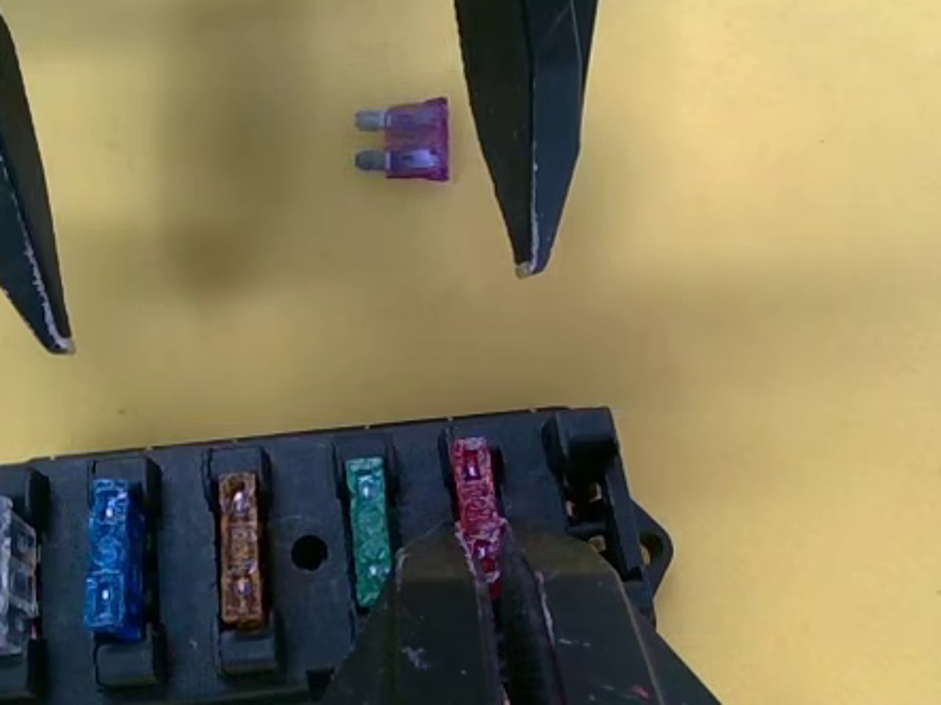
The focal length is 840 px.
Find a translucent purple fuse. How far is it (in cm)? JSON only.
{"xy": [415, 141], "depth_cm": 16.3}
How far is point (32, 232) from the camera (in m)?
0.118
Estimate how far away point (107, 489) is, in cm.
11.1
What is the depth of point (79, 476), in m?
0.119
